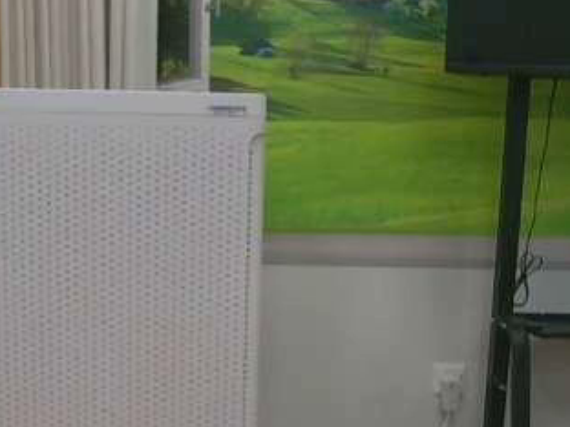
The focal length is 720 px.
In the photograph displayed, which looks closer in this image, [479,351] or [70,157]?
[70,157]

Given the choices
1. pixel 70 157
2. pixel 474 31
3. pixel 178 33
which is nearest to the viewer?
pixel 70 157

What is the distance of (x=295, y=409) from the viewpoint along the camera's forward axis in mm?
1911

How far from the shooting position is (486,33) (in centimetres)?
163.3

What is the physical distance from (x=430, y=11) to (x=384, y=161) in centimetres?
38.3

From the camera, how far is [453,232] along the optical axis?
1.91m

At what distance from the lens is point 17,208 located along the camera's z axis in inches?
52.87

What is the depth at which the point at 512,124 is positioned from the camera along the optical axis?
177.5 cm

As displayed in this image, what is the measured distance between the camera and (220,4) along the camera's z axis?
1.86 m

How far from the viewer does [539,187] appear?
191.3cm

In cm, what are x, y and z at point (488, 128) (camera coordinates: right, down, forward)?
(51.5, -20.9, 190.2)

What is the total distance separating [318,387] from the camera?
1.91 metres

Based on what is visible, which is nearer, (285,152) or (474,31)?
(474,31)

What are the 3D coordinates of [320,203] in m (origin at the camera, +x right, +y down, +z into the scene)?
(0.089, -0.020, 1.892)

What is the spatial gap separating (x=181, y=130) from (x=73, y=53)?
50.3 centimetres

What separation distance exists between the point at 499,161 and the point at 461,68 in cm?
37.1

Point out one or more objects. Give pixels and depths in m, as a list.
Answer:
- appliance (116, 303): 1.358 m

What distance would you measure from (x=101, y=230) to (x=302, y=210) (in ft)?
2.19
